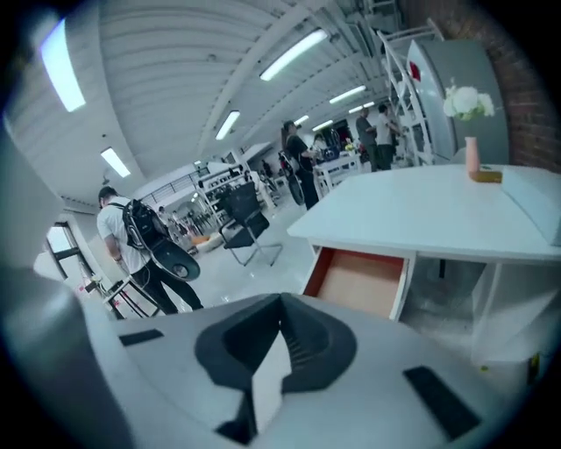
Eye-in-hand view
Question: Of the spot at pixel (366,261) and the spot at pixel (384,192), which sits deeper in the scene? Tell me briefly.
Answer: the spot at pixel (366,261)

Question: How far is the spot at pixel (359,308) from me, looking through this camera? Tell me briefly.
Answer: 14.1 in or so.

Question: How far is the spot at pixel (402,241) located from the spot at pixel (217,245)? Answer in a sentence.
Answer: I get 135.4 in.

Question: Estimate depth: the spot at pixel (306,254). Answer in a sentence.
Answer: I'd estimate 57.9 in.

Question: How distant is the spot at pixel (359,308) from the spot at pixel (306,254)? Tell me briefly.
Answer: Approximately 43.8 in.

